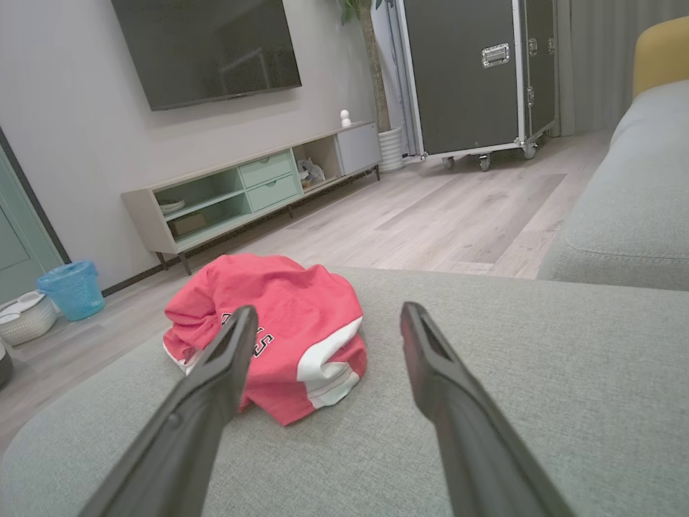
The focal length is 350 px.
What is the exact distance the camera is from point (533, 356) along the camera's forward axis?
0.887 feet

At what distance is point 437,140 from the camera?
8.769 feet

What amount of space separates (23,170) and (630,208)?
228.8 centimetres

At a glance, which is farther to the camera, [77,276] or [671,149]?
[77,276]

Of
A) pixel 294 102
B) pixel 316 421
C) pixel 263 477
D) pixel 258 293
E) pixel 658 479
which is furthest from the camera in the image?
pixel 294 102

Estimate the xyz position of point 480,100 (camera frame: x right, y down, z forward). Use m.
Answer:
(0.872, -1.011, 2.400)

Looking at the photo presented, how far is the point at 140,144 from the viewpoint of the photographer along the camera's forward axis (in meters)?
2.021

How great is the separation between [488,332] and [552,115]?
3.154 m

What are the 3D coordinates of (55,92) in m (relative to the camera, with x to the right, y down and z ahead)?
(-1.438, -0.829, 1.703)

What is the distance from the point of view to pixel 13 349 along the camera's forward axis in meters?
1.527

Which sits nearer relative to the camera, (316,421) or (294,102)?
(316,421)

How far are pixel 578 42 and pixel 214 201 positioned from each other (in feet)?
9.814

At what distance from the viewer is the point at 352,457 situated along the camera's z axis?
0.223m

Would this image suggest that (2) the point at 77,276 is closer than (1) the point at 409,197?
Yes

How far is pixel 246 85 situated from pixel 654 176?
236.7 centimetres

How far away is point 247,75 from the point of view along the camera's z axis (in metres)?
2.417

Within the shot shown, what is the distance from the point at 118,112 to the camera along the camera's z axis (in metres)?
1.922

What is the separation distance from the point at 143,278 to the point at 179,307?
78.55 inches

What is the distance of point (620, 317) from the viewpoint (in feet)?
0.976

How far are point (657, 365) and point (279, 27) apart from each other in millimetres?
2976

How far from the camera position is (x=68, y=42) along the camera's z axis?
1.731m

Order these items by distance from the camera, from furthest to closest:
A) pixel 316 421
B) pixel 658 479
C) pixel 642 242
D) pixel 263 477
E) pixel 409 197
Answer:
1. pixel 409 197
2. pixel 642 242
3. pixel 316 421
4. pixel 263 477
5. pixel 658 479

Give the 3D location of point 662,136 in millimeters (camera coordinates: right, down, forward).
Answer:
(754, -288, 873)
